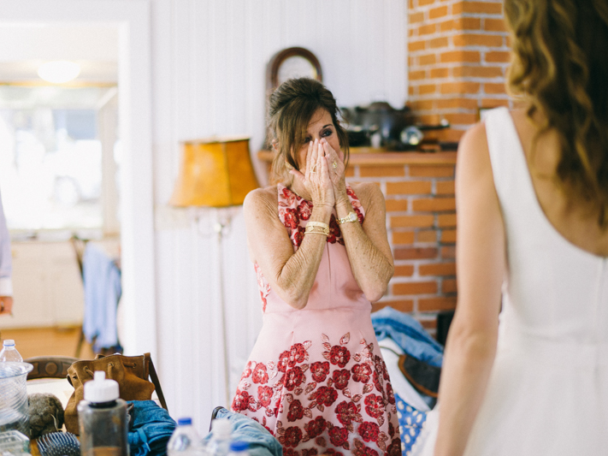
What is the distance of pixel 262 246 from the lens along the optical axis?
1537 mm

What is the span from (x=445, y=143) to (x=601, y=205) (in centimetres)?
201

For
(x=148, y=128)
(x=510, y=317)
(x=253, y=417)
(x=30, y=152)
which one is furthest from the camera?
(x=30, y=152)

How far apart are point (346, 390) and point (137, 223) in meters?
1.62

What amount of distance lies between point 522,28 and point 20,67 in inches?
240

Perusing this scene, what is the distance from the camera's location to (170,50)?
2.75 metres

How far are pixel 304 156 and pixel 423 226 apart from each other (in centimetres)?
142

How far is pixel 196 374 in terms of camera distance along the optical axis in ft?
9.44

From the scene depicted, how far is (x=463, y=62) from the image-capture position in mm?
2789

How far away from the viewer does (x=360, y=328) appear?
1533mm

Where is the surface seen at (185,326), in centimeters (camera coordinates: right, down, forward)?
(-57, 47, 285)

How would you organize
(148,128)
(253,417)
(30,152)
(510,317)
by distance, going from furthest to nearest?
(30,152), (148,128), (253,417), (510,317)

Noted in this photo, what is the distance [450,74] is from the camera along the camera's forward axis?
9.32ft

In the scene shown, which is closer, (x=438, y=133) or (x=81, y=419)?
(x=81, y=419)

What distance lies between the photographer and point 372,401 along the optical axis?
146cm

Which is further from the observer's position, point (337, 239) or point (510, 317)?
point (337, 239)

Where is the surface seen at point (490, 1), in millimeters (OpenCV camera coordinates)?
(870, -1057, 2777)

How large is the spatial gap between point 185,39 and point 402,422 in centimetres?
193

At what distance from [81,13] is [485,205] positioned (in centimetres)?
235

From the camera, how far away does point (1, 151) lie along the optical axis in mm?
6387

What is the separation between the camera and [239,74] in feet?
9.31

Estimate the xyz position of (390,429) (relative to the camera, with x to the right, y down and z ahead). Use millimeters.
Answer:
(215, 503, 1480)

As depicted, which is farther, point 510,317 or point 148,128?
point 148,128
